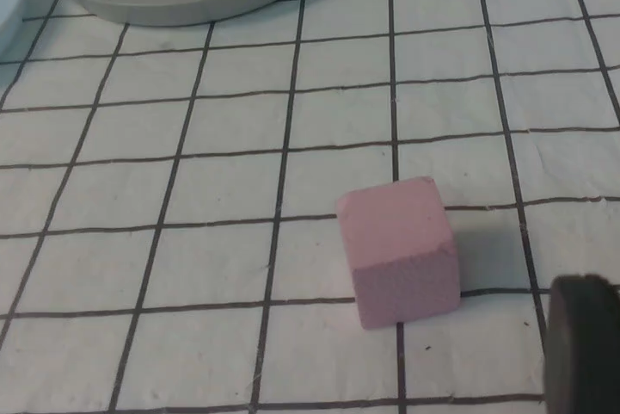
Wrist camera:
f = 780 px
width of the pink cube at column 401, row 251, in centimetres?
3.5 cm
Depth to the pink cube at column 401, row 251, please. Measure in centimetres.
Around 24.8 cm.
